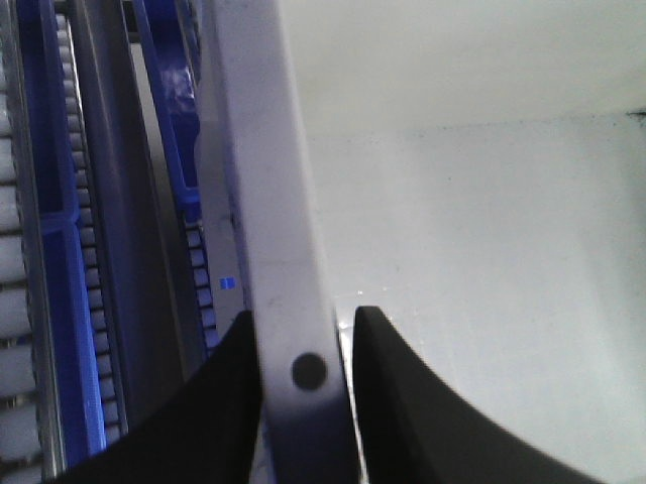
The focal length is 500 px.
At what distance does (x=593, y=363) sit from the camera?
1.110ft

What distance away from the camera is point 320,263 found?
0.09 metres

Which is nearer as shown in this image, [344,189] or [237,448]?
[237,448]

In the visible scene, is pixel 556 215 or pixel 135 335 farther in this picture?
pixel 556 215

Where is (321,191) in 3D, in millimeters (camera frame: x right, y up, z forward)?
(8, 20, 335)

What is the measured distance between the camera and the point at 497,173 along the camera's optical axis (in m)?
0.35

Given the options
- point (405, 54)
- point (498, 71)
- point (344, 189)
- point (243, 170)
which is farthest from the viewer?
point (344, 189)

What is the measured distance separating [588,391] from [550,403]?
3.0 centimetres

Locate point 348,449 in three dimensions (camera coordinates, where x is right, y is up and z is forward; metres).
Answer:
(0.007, -0.040, 0.087)

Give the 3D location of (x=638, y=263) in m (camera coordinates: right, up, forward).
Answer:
(0.241, -0.032, 0.366)

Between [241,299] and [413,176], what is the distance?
0.17 metres

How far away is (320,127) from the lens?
0.32 metres

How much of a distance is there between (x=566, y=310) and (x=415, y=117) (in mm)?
173

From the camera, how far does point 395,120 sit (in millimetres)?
313

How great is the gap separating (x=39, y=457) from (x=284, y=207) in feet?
0.83

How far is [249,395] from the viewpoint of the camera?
8.9cm

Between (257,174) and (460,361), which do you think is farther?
(460,361)

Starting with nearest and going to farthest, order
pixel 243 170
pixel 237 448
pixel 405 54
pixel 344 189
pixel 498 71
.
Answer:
1. pixel 237 448
2. pixel 243 170
3. pixel 405 54
4. pixel 498 71
5. pixel 344 189

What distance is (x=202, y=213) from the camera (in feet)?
0.83

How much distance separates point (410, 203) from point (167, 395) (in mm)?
194

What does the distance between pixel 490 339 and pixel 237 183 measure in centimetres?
27.5

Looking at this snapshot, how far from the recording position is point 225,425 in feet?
0.24

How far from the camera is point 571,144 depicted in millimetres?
378
